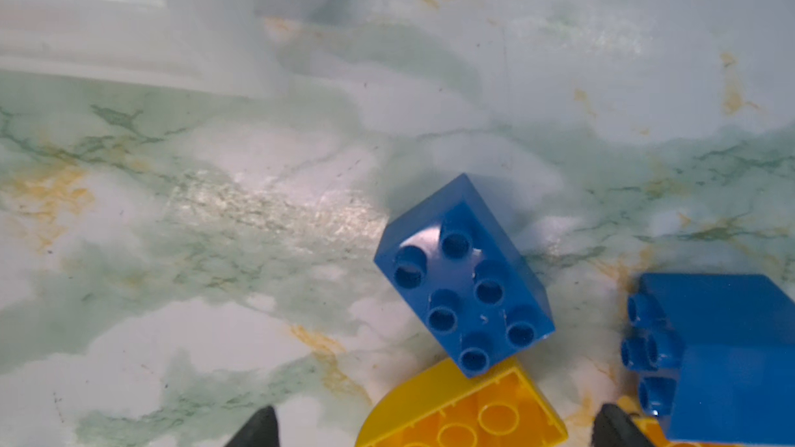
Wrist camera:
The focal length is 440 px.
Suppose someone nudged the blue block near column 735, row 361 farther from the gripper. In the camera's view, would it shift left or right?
right
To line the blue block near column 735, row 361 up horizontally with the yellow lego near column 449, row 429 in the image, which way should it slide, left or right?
left
